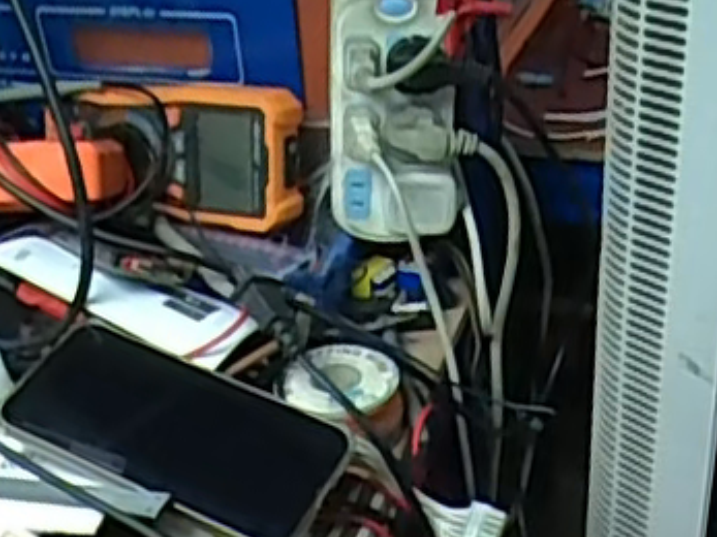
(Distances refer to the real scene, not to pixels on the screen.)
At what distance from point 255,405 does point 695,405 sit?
0.286 m

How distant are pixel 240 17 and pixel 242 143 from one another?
74 millimetres

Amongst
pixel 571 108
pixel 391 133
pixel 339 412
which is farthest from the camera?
pixel 571 108

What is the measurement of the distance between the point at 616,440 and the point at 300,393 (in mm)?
265

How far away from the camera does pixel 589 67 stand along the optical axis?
3.040ft

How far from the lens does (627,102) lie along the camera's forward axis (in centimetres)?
72.1

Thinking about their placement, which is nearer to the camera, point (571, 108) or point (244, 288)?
point (244, 288)

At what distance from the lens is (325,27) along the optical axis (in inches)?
26.59

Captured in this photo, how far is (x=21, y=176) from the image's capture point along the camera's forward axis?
0.636m

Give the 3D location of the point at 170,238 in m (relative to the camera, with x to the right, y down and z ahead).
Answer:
(-0.110, -0.018, 0.698)

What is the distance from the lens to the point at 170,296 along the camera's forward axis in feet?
2.124

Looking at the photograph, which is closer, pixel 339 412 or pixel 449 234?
pixel 339 412

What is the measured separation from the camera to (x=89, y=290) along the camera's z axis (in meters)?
0.617

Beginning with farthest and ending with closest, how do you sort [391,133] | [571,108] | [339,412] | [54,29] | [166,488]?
1. [571,108]
2. [54,29]
3. [391,133]
4. [339,412]
5. [166,488]

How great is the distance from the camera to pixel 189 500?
540 millimetres

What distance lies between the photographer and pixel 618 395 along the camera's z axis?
77.8 cm

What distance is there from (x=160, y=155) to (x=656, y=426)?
359mm

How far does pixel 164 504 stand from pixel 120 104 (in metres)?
0.278

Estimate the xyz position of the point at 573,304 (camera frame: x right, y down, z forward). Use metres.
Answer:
(0.196, 0.033, 1.085)

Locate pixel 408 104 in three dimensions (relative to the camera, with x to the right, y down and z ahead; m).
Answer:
(0.028, -0.092, 0.667)

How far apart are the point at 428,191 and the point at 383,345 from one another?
9.4 cm

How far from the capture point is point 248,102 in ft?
2.247

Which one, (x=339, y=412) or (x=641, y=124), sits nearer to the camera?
(x=339, y=412)
